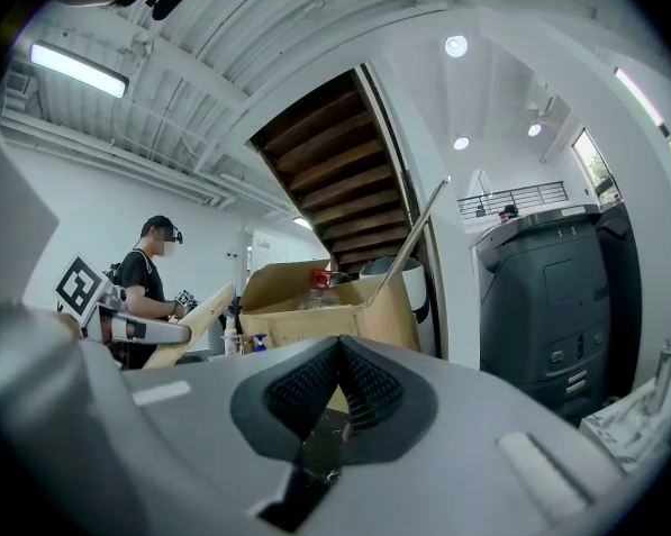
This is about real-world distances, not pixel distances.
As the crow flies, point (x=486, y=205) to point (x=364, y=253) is 5.01 metres.
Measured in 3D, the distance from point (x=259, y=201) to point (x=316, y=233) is 1.09 metres.
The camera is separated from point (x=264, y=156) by 1.56 metres.
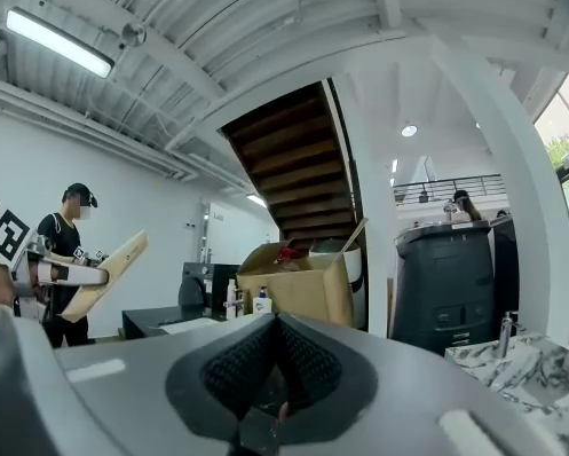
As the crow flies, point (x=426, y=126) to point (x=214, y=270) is 6.50 metres.
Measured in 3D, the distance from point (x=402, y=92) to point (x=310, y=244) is 4.22 metres.
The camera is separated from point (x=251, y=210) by 4.19 metres.
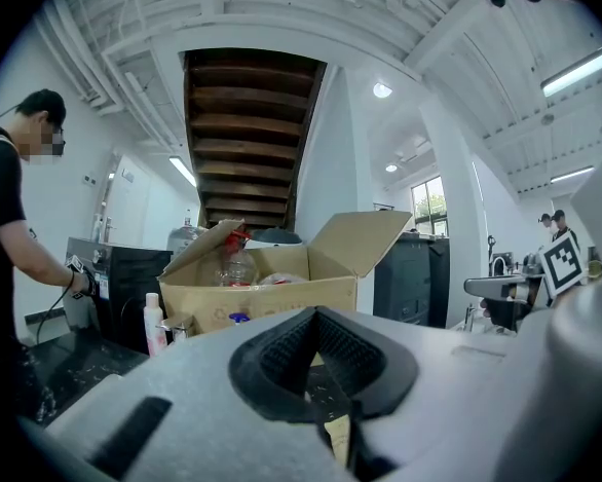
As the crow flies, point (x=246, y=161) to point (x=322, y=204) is 1.14 metres.
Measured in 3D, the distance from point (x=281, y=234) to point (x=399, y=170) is 6.10 metres.
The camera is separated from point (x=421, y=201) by 5.19 metres.
